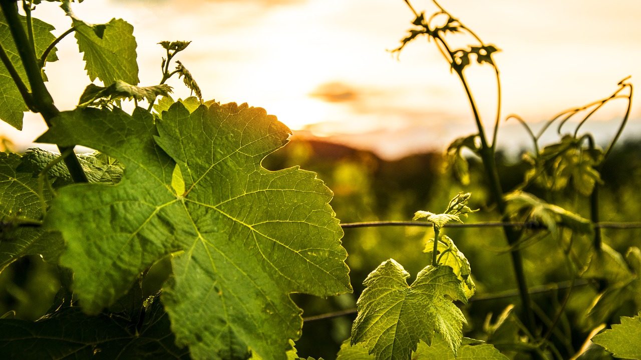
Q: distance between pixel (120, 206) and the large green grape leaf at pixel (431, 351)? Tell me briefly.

I get 7.6 in.

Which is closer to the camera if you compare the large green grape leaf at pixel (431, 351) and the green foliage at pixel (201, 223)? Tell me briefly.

It looks like the green foliage is nearer.

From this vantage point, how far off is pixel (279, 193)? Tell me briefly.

It's about 13.7 in away.

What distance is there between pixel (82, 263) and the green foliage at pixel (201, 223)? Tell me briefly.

About 2.4 in apart.

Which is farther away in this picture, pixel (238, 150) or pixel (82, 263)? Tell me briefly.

Pixel (238, 150) is the farther one.

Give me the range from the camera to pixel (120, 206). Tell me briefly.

Roughly 12.3 in.

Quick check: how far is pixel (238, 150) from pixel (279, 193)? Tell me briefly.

Somewhere around 1.2 in.

